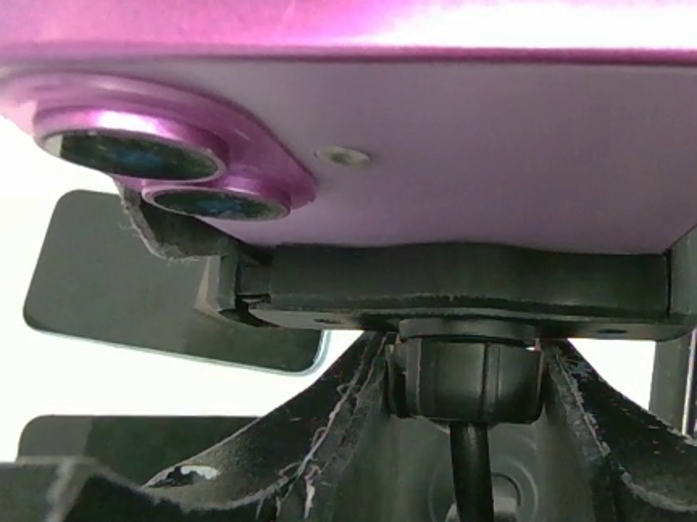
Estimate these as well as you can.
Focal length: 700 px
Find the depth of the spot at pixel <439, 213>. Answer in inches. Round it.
3
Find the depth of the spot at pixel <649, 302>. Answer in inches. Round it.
4
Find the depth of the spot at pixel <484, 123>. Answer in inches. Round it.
2
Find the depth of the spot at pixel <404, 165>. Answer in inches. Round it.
3
